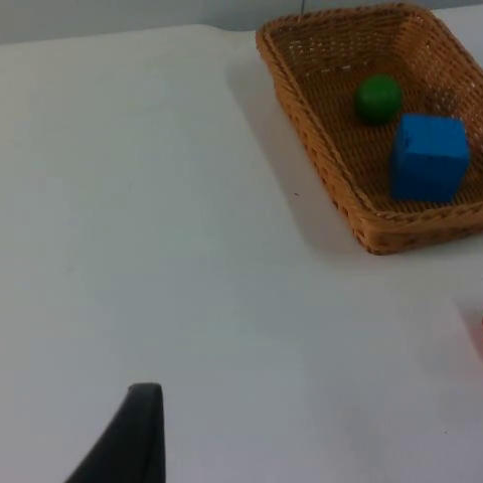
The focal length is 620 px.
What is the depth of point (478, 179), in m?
0.549
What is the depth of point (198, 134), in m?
0.617
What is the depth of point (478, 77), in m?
0.569
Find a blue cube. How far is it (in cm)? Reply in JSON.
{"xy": [427, 155], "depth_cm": 48.9}
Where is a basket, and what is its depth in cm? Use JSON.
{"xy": [326, 151], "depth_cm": 50.1}
